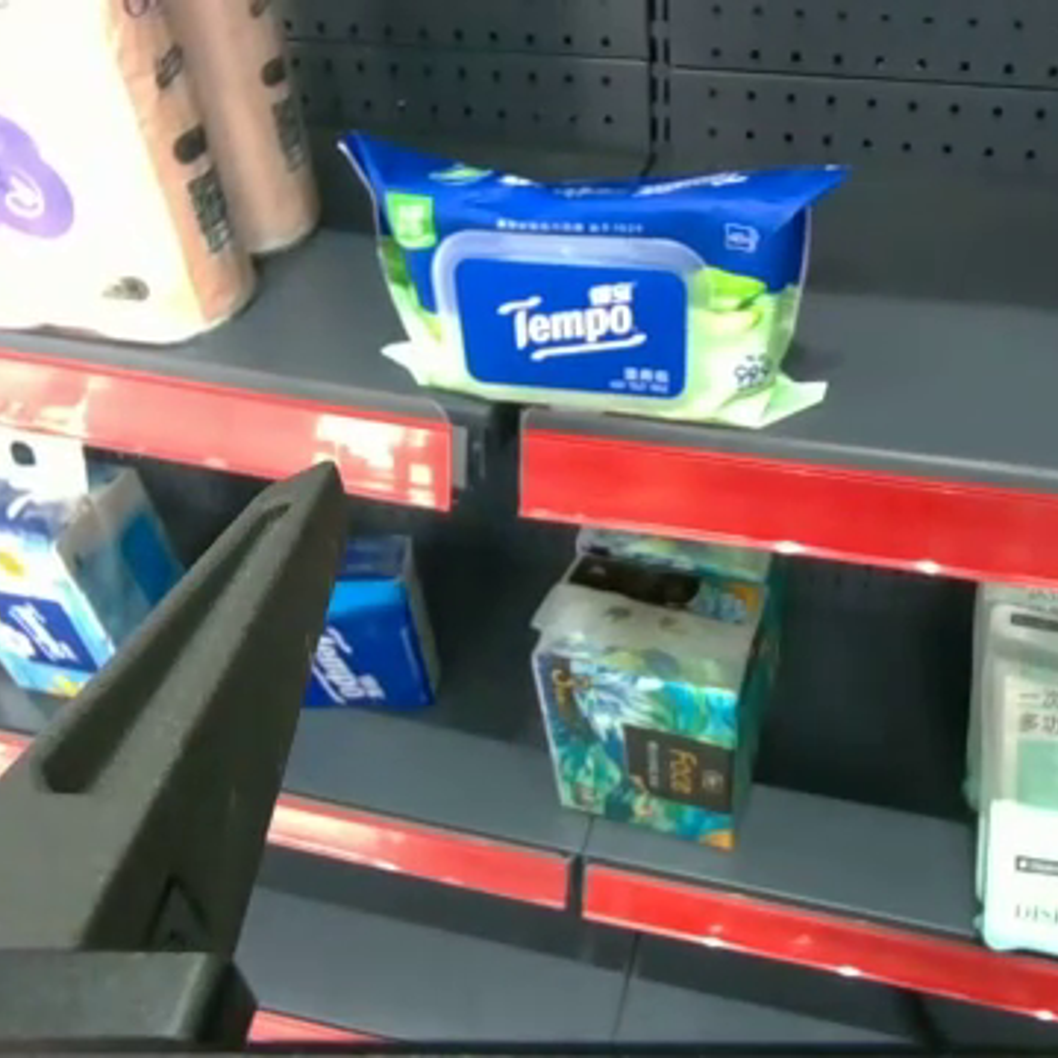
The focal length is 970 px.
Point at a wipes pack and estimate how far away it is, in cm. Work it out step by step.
Pixel: (598, 295)
Edges: (383, 267), (796, 297)
Size in pixels = √((796 - 383)² + (297 - 267)²) = 414 px
Actual size ≈ 17.2 cm
Depth = focal length × actual size / size in pixels = 970 × 17.2 / 414 = 40.3 cm
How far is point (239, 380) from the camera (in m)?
0.447
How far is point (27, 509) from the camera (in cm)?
74.5
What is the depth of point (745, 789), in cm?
69.8
